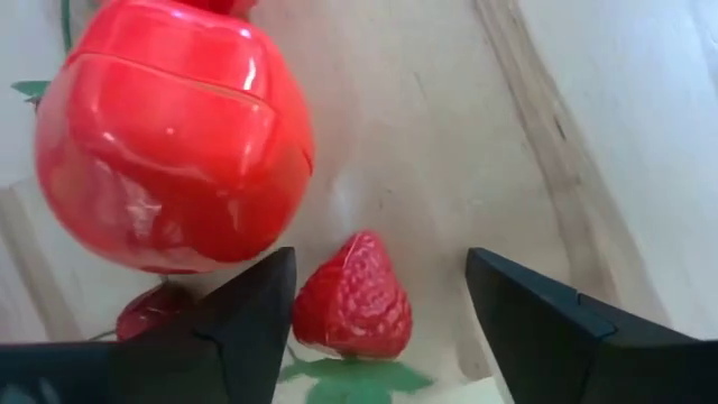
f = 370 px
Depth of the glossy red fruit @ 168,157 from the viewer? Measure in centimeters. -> 5.6 cm
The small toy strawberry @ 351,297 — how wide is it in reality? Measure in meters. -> 0.029 m
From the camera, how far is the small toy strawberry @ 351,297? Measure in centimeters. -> 9.2 cm
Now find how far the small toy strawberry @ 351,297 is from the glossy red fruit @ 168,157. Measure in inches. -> 2.2 in
